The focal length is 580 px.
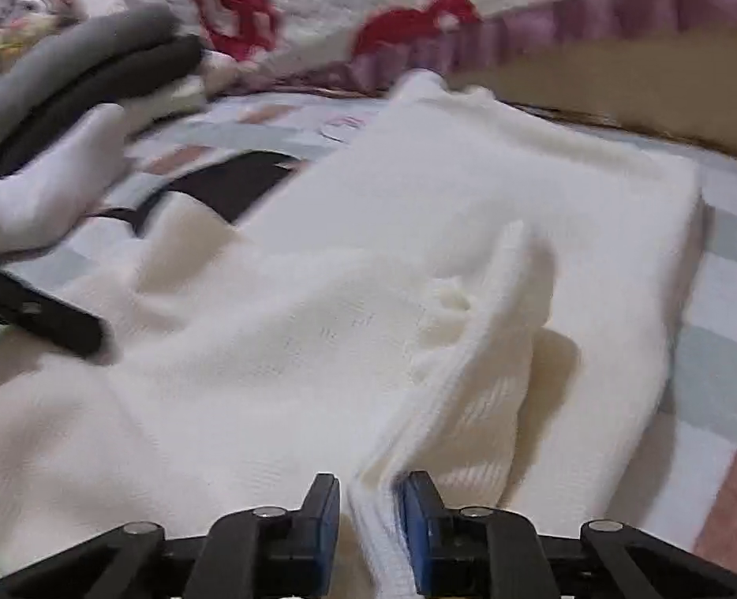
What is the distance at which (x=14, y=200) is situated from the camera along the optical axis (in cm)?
50.5

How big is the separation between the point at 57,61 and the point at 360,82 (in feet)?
1.296

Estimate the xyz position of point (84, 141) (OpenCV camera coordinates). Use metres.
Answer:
(-0.312, -0.180, 0.583)

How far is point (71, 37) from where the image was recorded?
2.181 ft

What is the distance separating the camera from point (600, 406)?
0.649ft

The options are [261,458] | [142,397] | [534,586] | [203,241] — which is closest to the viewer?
[534,586]

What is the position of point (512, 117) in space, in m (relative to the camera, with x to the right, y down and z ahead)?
(0.113, -0.144, 0.441)

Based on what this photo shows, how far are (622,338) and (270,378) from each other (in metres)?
0.149

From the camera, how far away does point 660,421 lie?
8.98 inches

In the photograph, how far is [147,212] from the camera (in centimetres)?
52.7

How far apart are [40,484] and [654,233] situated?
326 millimetres

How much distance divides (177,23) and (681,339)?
0.803 meters

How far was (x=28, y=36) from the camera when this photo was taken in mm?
991

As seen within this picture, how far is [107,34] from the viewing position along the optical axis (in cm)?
68.9

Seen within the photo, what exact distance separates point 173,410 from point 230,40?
0.771 metres

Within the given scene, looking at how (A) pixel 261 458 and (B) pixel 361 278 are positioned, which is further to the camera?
(B) pixel 361 278

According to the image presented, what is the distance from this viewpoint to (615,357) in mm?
223

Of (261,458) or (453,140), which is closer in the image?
(261,458)

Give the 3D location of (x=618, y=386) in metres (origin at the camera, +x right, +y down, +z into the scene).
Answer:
(0.095, 0.032, 0.209)

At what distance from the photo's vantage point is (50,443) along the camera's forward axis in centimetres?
21.2

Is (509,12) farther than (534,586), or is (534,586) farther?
(509,12)

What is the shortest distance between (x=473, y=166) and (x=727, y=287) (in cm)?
18.9

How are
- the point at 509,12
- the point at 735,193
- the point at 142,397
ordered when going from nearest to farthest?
1. the point at 142,397
2. the point at 735,193
3. the point at 509,12
